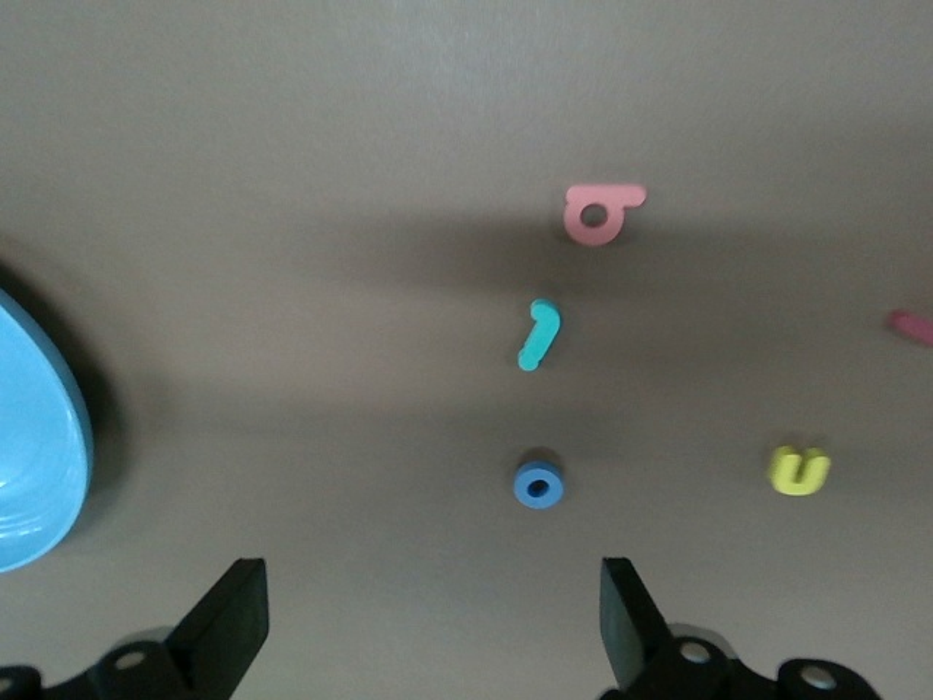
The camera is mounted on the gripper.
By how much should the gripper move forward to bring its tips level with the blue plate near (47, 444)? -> 13 cm
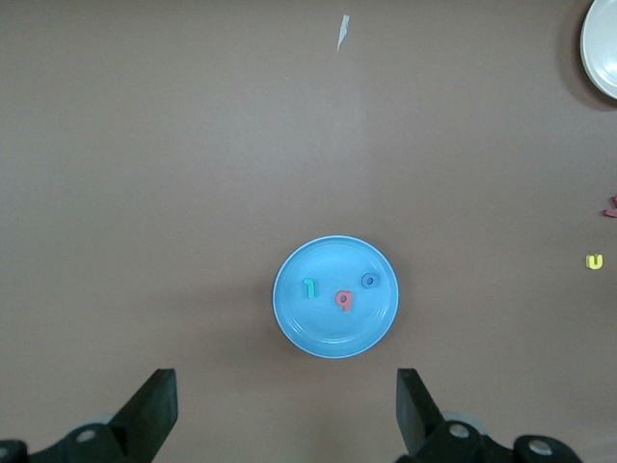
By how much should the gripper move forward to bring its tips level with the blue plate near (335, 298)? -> 44 cm
